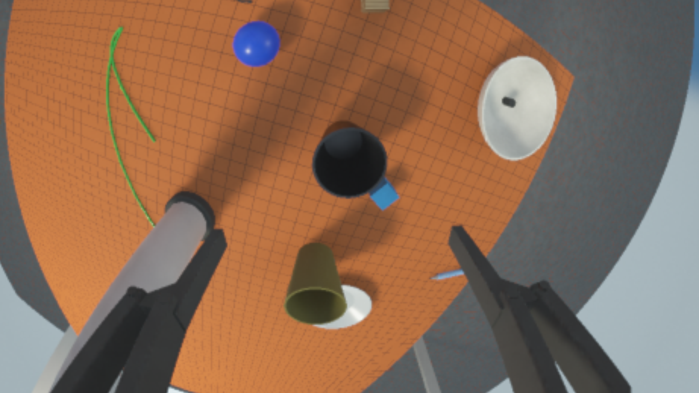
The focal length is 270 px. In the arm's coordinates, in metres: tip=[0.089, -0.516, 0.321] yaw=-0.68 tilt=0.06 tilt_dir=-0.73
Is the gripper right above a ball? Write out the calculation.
Ball: pixel (257, 43)
Going straight down, the gripper lands at: (324, 116)
Offset right in the picture ~ -0.073 m
Offset up in the picture ~ 0.099 m
Picture right, in the arm's axes = (cos(yaw), sin(yaw)) = (cos(-0.68), sin(-0.68)) = (0.778, -0.629)
Picture up, in the arm's axes = (-sin(yaw), cos(yaw)) = (0.629, 0.778)
Move = offset right * picture right + offset up * picture up = -0.073 * (0.778, -0.629) + 0.099 * (0.629, 0.778) = (0.005, 0.123) m
Goal = tip + move = (0.089, -0.516) + (0.005, 0.123) = (0.094, -0.393) m
Length of the move = sqrt(0.005**2 + 0.123**2) = 0.123 m
Lined up (within 0.02 m)? 0.123 >= 0.02, so no
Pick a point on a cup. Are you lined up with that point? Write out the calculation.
Cup: pixel (349, 161)
Going straight down, the gripper lands at: (324, 116)
Offset right in the picture ~ 0.033 m
Offset up in the picture ~ -0.061 m
Picture right, in the arm's axes = (cos(yaw), sin(yaw)) = (cos(-0.68), sin(-0.68)) = (0.778, -0.629)
Picture up, in the arm's axes = (-sin(yaw), cos(yaw)) = (0.629, 0.778)
Move = offset right * picture right + offset up * picture up = 0.033 * (0.778, -0.629) + (-0.061) * (0.629, 0.778) = (-0.013, -0.068) m
Goal = tip + move = (0.089, -0.516) + (-0.013, -0.068) = (0.076, -0.584) m
Length of the move = sqrt((-0.013)**2 + (-0.068)**2) = 0.069 m
Lined up (within 0.02 m)? 0.069 >= 0.02, so no
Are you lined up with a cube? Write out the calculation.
Cube: pixel (384, 194)
Going straight down, the gripper lands at: (324, 116)
Offset right in the picture ~ 0.081 m
Offset up in the picture ~ -0.107 m
Picture right, in the arm's axes = (cos(yaw), sin(yaw)) = (cos(-0.68), sin(-0.68)) = (0.778, -0.629)
Picture up, in the arm's axes = (-sin(yaw), cos(yaw)) = (0.629, 0.778)
Move = offset right * picture right + offset up * picture up = 0.081 * (0.778, -0.629) + (-0.107) * (0.629, 0.778) = (-0.004, -0.134) m
Goal = tip + move = (0.089, -0.516) + (-0.004, -0.134) = (0.085, -0.650) m
Length of the move = sqrt((-0.004)**2 + (-0.134)**2) = 0.134 m
Lined up (within 0.02 m)? 0.134 >= 0.02, so no
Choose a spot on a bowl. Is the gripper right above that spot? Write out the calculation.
Bowl: pixel (529, 110)
Going straight down, the gripper lands at: (324, 116)
Offset right in the picture ~ 0.334 m
Offset up in the picture ~ 0.021 m
Picture right, in the arm's axes = (cos(yaw), sin(yaw)) = (cos(-0.68), sin(-0.68)) = (0.778, -0.629)
Picture up, in the arm's axes = (-sin(yaw), cos(yaw)) = (0.629, 0.778)
Move = offset right * picture right + offset up * picture up = 0.334 * (0.778, -0.629) + 0.021 * (0.629, 0.778) = (0.273, -0.194) m
Goal = tip + move = (0.089, -0.516) + (0.273, -0.194) = (0.362, -0.710) m
Length of the move = sqrt(0.273**2 + (-0.194)**2) = 0.335 m
Lined up (within 0.02 m)? 0.335 >= 0.02, so no
